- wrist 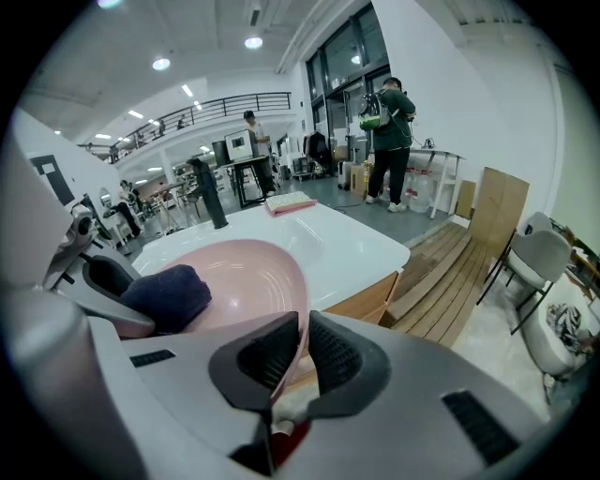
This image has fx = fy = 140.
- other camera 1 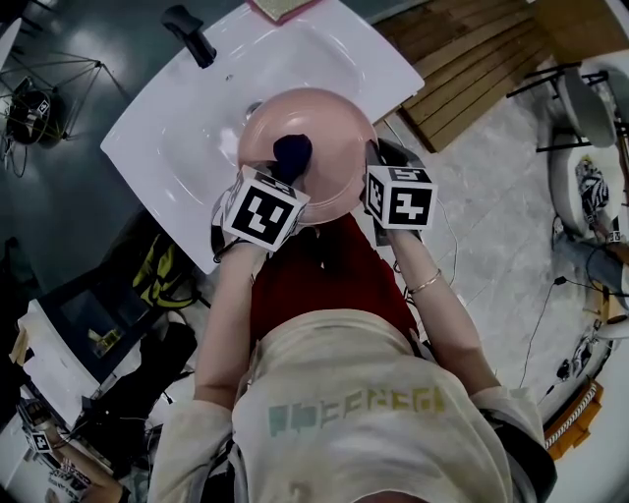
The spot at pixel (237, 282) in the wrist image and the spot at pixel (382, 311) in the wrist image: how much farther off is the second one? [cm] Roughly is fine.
8cm
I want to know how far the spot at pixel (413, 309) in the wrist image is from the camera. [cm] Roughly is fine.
70cm
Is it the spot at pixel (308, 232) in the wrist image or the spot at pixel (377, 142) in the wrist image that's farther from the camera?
The spot at pixel (377, 142) in the wrist image
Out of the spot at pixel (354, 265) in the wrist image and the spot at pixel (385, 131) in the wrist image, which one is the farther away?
The spot at pixel (385, 131) in the wrist image
